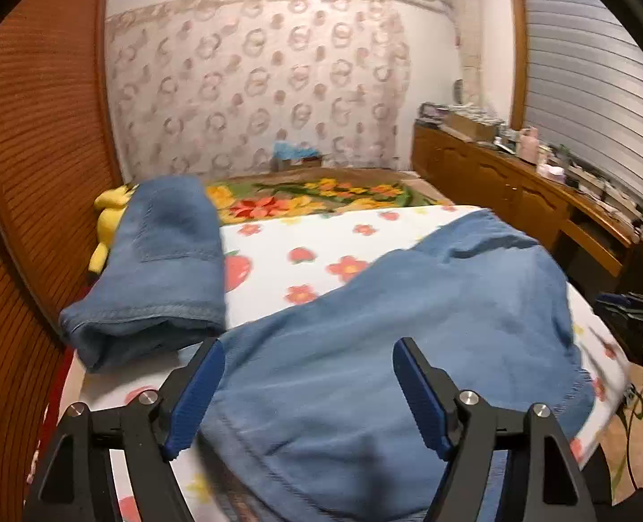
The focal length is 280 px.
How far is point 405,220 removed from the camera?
0.426 metres

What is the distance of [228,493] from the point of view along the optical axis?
0.407 feet

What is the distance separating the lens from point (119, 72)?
47.21 inches

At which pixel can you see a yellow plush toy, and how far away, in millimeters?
(109, 214), 689 millimeters

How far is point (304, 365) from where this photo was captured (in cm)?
18.1

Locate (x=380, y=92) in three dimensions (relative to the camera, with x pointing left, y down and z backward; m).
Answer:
(-0.454, -1.269, -1.775)

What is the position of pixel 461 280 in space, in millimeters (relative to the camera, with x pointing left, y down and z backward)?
(-162, 21, -290)

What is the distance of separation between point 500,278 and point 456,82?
228.6 centimetres

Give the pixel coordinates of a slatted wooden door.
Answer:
(24, 196)

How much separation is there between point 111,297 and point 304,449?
184 millimetres

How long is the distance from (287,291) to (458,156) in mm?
1785

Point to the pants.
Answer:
(405, 330)

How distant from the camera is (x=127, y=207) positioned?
12.00 inches

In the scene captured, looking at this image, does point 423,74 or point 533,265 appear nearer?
point 533,265

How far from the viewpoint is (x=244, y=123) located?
1.723 m

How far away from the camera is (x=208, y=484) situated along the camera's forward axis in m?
0.129

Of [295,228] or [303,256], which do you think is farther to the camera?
[295,228]

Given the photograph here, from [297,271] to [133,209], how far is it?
0.234m

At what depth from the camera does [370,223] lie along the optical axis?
0.412 m

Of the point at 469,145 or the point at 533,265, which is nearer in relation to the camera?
the point at 533,265
